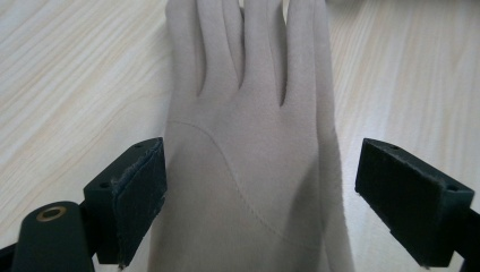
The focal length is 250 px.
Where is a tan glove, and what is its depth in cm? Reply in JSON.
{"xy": [250, 218], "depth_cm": 11.3}
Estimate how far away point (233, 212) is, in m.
0.114
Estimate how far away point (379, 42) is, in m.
0.185
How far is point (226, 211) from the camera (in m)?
0.114
